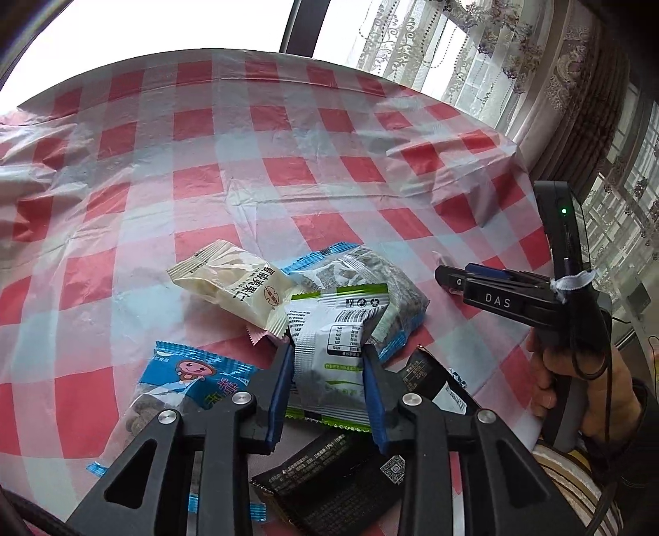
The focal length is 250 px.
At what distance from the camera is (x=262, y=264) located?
0.173 meters

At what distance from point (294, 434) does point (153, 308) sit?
123mm

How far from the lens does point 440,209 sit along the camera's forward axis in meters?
0.341

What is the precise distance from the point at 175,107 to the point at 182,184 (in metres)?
0.150

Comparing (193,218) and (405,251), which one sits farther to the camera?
(405,251)

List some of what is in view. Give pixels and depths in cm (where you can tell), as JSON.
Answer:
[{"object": "blue cartoon packet", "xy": [185, 383], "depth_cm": 9.9}, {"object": "clear blue-edged bag", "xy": [370, 271]}, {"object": "red-checked tablecloth", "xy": [197, 181], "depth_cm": 24.1}, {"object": "green-and-white packet", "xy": [338, 334], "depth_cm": 11.0}, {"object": "cream packet", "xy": [234, 284], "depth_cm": 15.0}]

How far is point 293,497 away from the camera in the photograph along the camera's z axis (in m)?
0.089

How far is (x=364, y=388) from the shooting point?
100mm

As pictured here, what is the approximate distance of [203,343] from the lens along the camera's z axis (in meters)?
0.142

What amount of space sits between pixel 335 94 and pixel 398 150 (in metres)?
0.158

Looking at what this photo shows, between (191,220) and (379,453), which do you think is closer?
(379,453)

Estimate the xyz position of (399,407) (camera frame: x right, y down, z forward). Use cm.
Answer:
(2.4, 4.0, 7.4)

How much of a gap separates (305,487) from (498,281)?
0.638ft

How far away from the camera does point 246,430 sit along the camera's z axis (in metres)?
0.067

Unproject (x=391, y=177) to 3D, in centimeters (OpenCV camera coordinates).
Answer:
(10.1, -16.3, 35.0)

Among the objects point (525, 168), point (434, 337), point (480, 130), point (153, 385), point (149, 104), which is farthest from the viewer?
point (480, 130)

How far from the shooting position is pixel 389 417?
0.070m

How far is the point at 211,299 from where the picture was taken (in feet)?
0.463
